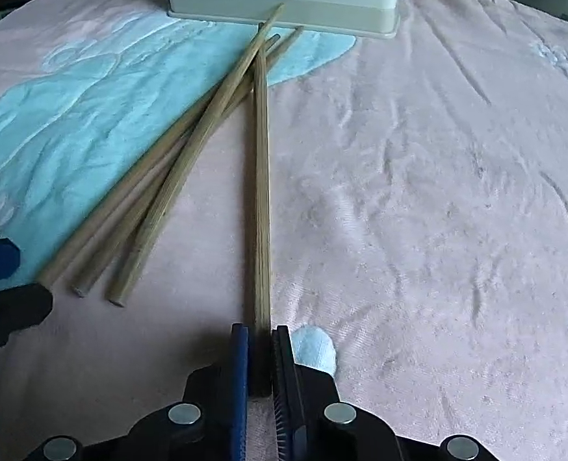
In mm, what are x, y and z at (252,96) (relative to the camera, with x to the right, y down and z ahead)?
(-17, -74, 211)

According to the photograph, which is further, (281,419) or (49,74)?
(49,74)

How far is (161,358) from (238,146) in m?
0.106

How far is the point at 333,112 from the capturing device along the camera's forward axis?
0.203 m

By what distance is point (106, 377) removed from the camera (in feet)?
0.392

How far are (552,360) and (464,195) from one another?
81 millimetres

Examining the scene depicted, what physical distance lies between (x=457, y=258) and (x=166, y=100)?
17.3 cm

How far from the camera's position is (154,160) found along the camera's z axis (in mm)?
180

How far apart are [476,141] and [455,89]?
0.167ft

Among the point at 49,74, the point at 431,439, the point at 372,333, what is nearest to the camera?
the point at 431,439

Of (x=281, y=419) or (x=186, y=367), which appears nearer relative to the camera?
(x=281, y=419)

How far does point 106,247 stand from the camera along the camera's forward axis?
150mm

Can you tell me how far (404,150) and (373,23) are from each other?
13.4 centimetres

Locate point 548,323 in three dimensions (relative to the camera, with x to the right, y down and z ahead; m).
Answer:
(0.103, 0.035, 0.128)

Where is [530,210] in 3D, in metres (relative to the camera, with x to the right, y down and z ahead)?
(0.115, -0.010, 0.161)

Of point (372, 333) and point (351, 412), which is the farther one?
point (372, 333)

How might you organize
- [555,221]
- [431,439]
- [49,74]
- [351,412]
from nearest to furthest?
[351,412] < [431,439] < [555,221] < [49,74]

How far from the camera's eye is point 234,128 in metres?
0.196

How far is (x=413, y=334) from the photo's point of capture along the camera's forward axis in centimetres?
12.9

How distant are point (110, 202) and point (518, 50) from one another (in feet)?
1.058

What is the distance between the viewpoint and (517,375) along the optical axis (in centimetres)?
11.7

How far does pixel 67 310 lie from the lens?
5.31 inches

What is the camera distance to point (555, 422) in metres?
0.105
